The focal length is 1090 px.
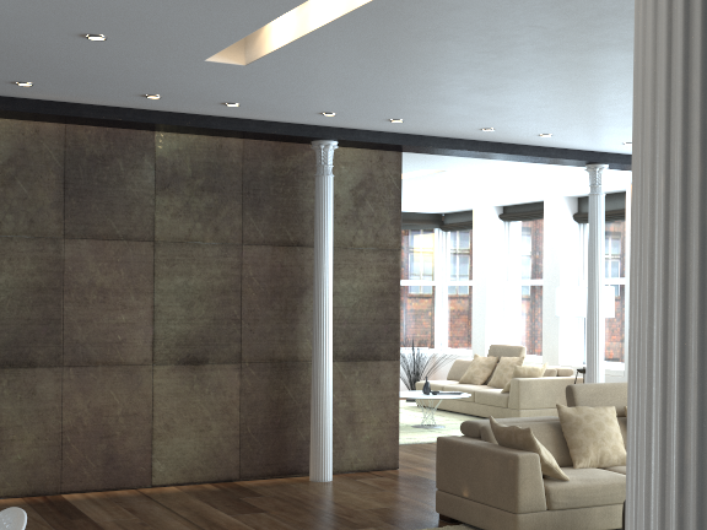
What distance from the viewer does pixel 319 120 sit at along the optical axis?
888 centimetres

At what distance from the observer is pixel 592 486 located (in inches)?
277

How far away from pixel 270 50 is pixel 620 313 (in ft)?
29.5

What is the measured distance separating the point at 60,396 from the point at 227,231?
1.91 metres

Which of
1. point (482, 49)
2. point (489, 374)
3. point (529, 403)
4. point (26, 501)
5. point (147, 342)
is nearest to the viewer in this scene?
point (482, 49)

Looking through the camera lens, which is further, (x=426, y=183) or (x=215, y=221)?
(x=426, y=183)

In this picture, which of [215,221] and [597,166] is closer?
[215,221]

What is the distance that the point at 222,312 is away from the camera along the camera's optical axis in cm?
916

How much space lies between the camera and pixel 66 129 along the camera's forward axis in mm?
8629

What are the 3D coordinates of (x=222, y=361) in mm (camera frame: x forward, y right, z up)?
(9149, -1094, -809)

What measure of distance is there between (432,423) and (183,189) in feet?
18.2

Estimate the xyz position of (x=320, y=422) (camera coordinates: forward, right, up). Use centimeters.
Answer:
(920, -27, -134)

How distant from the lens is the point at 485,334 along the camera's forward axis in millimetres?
16563

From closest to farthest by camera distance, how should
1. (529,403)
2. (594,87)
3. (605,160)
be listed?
(594,87)
(605,160)
(529,403)

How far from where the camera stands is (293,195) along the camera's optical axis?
9.48 metres

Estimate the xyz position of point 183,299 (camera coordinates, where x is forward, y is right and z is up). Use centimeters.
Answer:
(901, -140, -29)

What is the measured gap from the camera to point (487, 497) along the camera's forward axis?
705 centimetres

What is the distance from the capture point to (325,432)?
30.2 feet

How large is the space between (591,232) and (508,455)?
428cm

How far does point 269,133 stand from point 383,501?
122 inches

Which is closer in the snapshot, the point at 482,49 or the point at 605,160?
the point at 482,49

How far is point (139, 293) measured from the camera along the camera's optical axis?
885 cm

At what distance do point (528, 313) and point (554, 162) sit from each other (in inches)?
233
